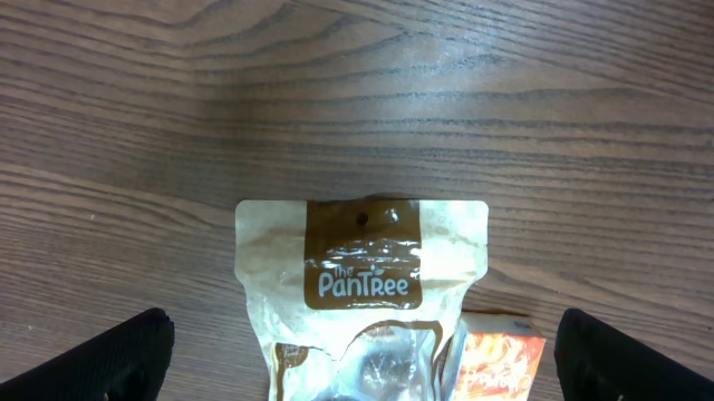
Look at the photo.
Prompt: Looking from the camera, on which side of the packet at (497, 341) would you fail to find the beige PanTree pouch, left or right?
Response: right

Prompt: Using pixel coordinates with the origin at the top-left corner, does the beige PanTree pouch have a larger x value than the packet at (497, 341)?
Response: no

